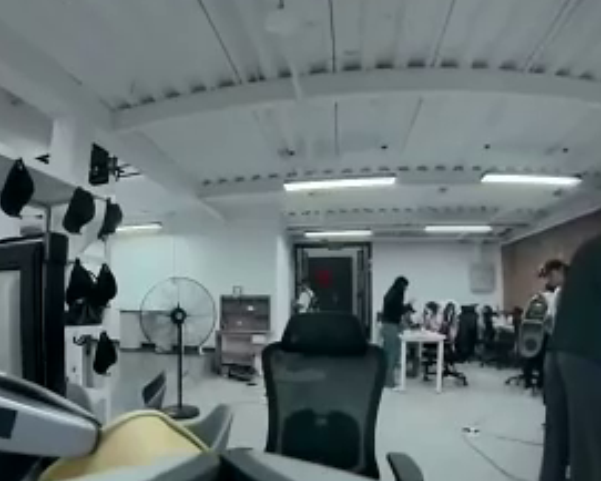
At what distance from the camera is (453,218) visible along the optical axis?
17.070ft

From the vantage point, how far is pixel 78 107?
226.4 cm

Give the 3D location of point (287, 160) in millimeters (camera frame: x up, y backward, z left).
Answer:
(987, -4158, 148)

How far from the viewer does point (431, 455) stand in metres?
2.40

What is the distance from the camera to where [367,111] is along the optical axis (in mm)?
3165

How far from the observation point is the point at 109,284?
206.7 cm

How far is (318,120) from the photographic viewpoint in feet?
10.74

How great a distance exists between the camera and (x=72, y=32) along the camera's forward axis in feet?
5.73

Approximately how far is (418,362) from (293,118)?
388.5 centimetres

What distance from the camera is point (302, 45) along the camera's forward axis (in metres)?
2.27

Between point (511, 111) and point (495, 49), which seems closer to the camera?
point (495, 49)

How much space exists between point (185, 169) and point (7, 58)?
8.617 feet

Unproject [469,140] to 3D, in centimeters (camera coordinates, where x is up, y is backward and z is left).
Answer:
(112.8, -370.4, -189.8)

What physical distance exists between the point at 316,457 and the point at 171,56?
265.3 centimetres

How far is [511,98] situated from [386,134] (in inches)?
49.45

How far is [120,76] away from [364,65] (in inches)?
74.14

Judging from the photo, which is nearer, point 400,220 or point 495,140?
point 495,140

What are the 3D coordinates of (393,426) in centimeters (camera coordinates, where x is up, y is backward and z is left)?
(-181.0, -306.3, -99.5)

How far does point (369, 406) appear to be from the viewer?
1.27 metres

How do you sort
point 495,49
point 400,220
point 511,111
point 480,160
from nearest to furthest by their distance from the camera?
1. point 495,49
2. point 511,111
3. point 480,160
4. point 400,220

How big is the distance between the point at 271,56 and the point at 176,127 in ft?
4.30

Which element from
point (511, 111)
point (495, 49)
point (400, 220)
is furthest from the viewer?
point (400, 220)

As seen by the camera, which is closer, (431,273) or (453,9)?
(453,9)
